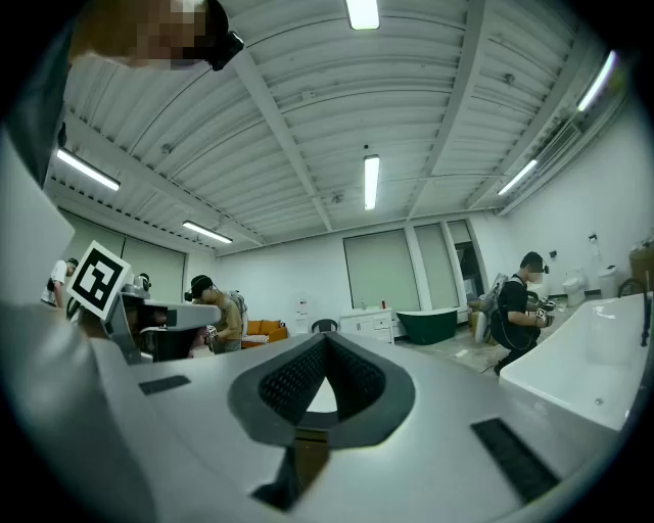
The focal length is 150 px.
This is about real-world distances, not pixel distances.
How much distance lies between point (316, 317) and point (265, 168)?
318.8cm

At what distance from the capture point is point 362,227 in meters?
3.859

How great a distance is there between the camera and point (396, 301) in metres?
3.360

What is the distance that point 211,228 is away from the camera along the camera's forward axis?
3.192 m

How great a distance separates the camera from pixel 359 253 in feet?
12.413

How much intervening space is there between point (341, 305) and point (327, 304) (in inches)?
13.34

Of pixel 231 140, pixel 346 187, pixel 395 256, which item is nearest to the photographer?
pixel 231 140

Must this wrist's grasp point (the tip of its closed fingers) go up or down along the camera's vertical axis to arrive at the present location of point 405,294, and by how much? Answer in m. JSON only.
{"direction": "down", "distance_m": 0.823}

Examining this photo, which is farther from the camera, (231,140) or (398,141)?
(398,141)

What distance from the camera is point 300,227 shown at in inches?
147.35

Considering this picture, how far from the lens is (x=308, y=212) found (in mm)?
3160

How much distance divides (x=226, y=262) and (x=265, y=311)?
2.114 m

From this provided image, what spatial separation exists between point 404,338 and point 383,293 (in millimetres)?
1126

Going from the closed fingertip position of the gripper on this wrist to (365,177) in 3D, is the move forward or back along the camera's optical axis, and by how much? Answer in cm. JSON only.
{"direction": "forward", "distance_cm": 173.1}

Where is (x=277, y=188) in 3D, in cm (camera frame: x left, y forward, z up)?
(81.9, 233.6, 113.3)

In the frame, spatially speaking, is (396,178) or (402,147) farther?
(396,178)

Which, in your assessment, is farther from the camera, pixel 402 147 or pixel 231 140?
pixel 402 147

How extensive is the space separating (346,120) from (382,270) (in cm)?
308.9

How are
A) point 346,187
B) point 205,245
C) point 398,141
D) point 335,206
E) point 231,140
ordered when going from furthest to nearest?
point 205,245
point 335,206
point 346,187
point 398,141
point 231,140

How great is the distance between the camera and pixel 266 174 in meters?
1.990

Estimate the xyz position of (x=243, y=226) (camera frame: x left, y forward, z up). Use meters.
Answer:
(1.957, 3.309, 0.734)

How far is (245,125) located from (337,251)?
3107mm

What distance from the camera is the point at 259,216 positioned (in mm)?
3033

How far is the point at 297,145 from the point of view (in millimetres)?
1618

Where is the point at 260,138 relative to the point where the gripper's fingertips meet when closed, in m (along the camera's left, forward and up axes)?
(0.771, 1.327, 1.429)

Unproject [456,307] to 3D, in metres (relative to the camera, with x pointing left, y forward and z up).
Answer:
(-3.036, 2.924, -1.190)

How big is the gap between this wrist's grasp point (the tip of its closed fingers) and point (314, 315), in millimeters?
3699
